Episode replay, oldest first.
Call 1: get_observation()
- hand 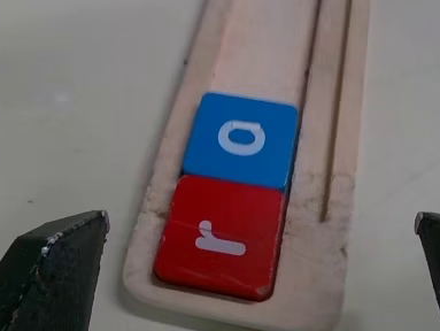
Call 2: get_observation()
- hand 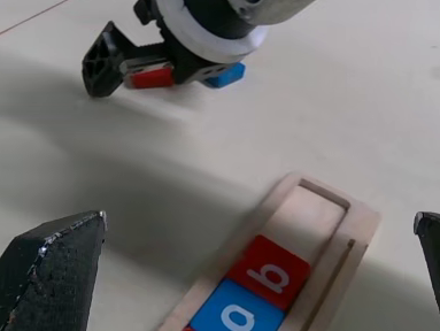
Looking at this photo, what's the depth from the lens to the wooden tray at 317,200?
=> 281mm
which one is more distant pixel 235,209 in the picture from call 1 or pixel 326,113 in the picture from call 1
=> pixel 326,113 in the picture from call 1
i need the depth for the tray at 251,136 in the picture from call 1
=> 150mm
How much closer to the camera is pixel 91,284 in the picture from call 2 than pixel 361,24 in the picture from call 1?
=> 94mm
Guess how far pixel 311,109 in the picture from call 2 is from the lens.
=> 361mm
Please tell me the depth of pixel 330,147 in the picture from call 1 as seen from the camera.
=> 157mm
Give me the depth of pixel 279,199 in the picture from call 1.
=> 138mm
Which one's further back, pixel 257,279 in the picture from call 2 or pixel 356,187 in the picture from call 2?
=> pixel 356,187 in the picture from call 2
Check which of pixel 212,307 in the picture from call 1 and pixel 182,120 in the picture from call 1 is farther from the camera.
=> pixel 182,120 in the picture from call 1
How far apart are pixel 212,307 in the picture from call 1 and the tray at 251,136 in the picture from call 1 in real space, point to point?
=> 57mm
